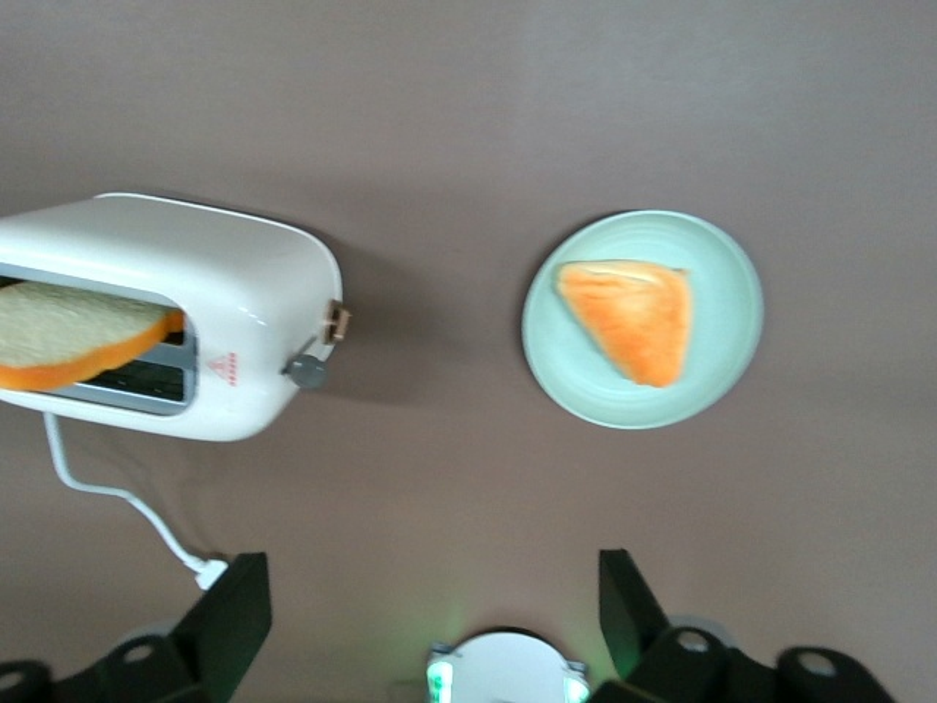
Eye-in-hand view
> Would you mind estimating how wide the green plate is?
207 mm
